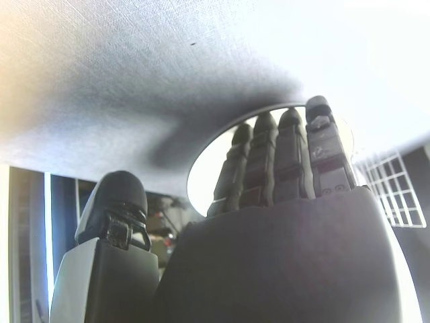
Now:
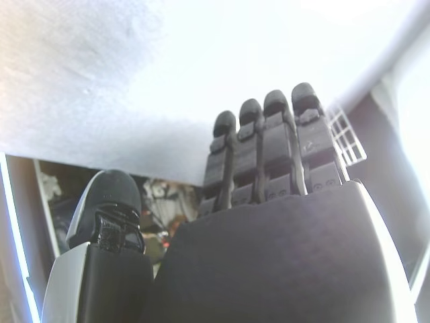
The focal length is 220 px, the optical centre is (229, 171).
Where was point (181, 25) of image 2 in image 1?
[295, 95]
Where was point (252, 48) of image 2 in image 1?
[350, 116]
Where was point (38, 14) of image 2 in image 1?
[164, 77]
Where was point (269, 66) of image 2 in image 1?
[355, 129]
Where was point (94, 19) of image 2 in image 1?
[215, 85]
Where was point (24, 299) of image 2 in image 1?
[46, 304]
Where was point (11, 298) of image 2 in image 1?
[35, 302]
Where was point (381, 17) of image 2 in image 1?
out of view
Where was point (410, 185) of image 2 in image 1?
out of view
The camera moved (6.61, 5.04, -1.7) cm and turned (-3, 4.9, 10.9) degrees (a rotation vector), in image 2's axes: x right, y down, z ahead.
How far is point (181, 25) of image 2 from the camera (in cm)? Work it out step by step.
Same point in image 1: (295, 95)
Lens distortion: small
Corrected for the turn = (295, 95) rotated by (3, -4.9, -10.9) degrees = (260, 74)
Disparity in x = 260 - 181 = 79 px
Pixels from centre = 260 - 229 = 31 px
Depth = (focal length * move right - pixels from centre * move ahead) / disparity = (220 * 6.61 - 31 * (-1.7)) / 79 = (1454.2 - (-52.7)) / 79 = 1506.9 / 79 = 19.1 cm
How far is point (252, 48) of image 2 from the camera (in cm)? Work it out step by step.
Same point in image 1: (350, 116)
Lens distortion: small
Corrected for the turn = (350, 116) rotated by (3, -4.9, -10.9) degrees = (315, 86)
Disparity in x = 315 - 252 = 63 px
Pixels from centre = 315 - 229 = 86 px
Depth = (focal length * move right - pixels from centre * move ahead) / disparity = (220 * 6.61 - 86 * (-1.7)) / 63 = (1454.2 - (-146.2)) / 63 = 1600.4 / 63 = 25.4 cm
